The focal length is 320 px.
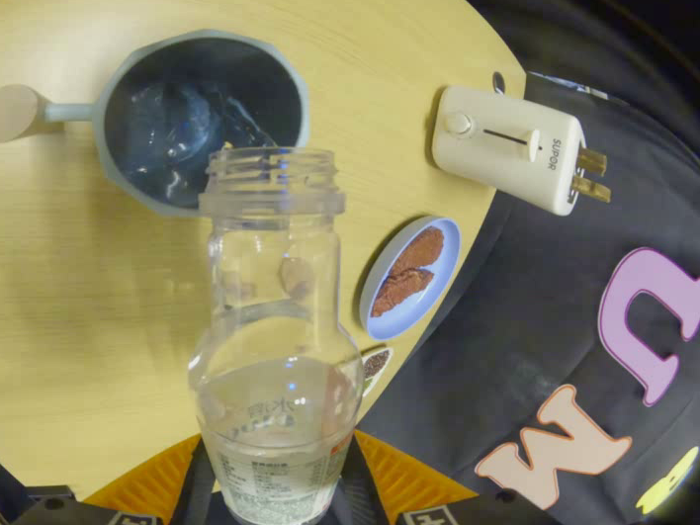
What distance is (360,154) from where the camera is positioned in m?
0.308

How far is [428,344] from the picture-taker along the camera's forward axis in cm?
79.8

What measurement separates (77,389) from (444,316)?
0.771 meters

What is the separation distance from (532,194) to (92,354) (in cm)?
45.6

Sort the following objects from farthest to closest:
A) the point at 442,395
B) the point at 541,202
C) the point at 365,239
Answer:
the point at 442,395 > the point at 365,239 > the point at 541,202

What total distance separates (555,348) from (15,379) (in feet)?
2.909

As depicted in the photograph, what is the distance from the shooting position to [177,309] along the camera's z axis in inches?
9.68

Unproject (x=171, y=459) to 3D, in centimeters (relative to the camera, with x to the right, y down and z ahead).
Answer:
(-6.6, 8.7, 8.9)

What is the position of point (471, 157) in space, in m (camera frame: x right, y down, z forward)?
(0.138, -0.135, 0.325)

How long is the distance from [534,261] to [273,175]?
0.744 m

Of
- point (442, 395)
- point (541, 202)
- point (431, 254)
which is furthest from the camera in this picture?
point (442, 395)

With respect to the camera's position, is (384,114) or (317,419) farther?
(384,114)

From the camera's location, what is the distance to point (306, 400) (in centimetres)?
8.6

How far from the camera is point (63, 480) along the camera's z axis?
0.707ft

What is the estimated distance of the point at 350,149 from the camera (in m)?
0.298

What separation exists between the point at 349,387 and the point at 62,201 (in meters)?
0.212

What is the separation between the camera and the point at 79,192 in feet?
0.495

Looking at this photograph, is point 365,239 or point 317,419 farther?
point 365,239

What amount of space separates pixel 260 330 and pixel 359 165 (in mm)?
268

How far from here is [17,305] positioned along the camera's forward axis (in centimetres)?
14.0

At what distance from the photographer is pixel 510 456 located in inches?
22.53

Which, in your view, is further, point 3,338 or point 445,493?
point 3,338

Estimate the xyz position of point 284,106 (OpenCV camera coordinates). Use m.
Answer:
(-0.026, -0.086, 0.134)
